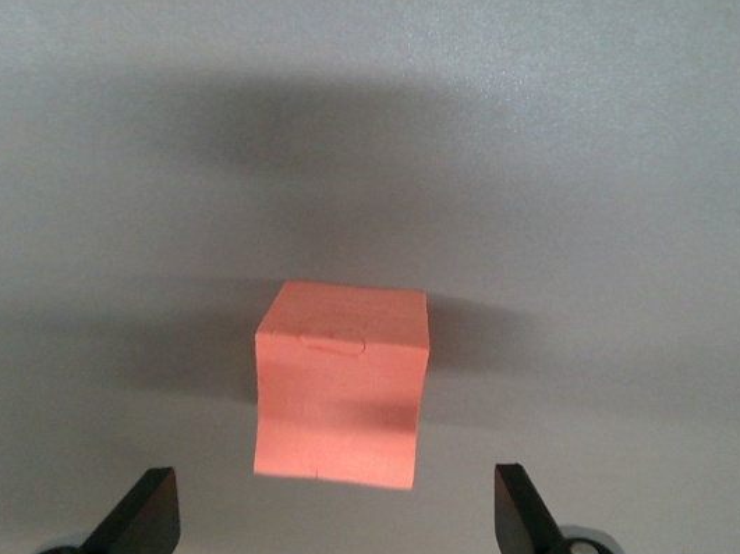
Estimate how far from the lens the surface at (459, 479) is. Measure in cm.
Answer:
28 centimetres
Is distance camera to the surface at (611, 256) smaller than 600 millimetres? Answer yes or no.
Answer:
yes
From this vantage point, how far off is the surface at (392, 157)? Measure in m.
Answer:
0.23 metres
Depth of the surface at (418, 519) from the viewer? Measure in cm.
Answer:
29 centimetres
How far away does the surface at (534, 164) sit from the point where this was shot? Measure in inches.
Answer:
9 inches
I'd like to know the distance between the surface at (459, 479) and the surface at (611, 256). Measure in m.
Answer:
0.14 metres
